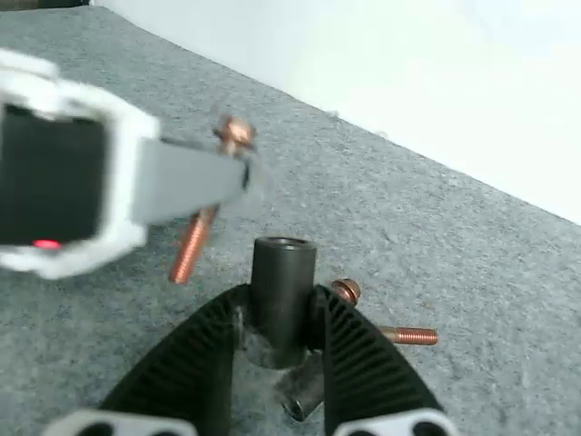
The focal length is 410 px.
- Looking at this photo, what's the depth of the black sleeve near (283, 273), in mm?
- approx. 120 millimeters
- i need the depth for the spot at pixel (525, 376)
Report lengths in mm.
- approx. 252 millimeters
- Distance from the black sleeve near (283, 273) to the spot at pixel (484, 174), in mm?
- approx. 390 millimeters
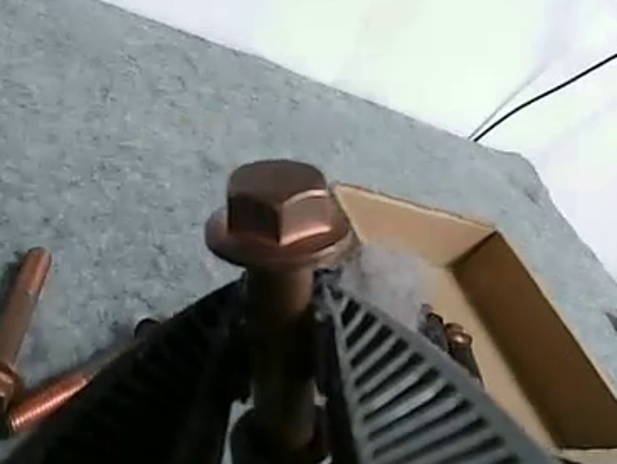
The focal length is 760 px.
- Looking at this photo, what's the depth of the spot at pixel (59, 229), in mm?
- approx. 311 millimeters
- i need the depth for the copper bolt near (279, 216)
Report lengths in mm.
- approx. 115 millimeters
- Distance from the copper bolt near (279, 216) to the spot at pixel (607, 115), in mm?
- approx. 809 millimeters
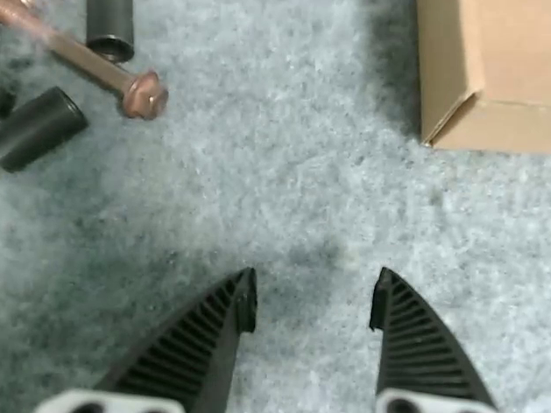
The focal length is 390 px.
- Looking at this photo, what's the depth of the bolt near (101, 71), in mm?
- approx. 157 millimeters
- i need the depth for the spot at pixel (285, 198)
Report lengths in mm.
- approx. 152 millimeters
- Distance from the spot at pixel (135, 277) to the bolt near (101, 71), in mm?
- approx. 82 millimeters
